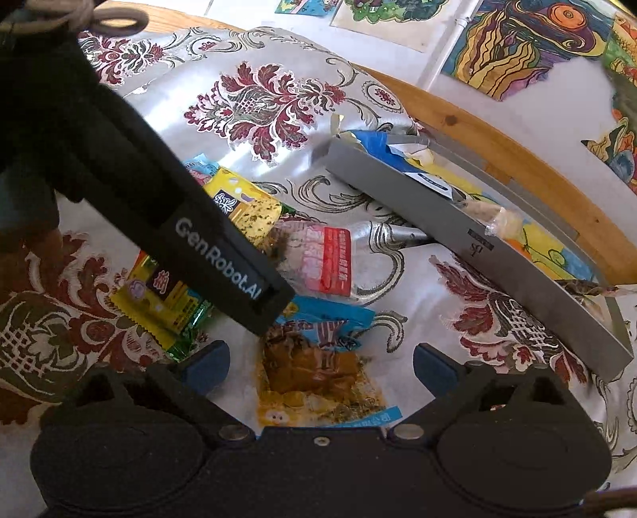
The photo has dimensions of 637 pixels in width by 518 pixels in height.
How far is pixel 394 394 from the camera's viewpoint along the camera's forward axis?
0.15 m

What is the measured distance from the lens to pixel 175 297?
144 mm

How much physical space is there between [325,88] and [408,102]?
7.36 inches

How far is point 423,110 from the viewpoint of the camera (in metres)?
0.43

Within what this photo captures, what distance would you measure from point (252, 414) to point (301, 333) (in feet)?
0.17

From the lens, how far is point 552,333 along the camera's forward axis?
18.0cm

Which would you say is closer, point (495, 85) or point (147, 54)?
point (147, 54)

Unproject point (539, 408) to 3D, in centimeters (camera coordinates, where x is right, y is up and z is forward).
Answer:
(5.5, -3.4, 5.4)

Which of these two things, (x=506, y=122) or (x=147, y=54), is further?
(x=506, y=122)

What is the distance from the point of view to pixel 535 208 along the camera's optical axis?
36.3 centimetres

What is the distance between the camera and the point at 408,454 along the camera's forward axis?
49 mm

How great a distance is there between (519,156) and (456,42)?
0.901ft

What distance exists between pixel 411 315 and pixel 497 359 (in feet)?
0.21

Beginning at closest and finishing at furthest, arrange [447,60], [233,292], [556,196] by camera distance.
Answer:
[233,292], [556,196], [447,60]

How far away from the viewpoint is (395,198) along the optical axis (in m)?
0.25

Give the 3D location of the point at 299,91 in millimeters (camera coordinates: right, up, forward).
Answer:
(-29, 227, 319)

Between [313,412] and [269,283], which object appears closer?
[269,283]

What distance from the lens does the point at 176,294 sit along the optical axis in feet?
0.47

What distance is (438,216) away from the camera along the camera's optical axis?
0.23m

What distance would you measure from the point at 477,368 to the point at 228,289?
8.0 centimetres

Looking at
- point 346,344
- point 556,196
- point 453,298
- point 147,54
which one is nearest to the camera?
point 346,344

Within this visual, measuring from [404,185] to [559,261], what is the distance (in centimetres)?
28.2

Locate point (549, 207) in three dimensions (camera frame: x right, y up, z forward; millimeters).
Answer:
(344, 102, 347)
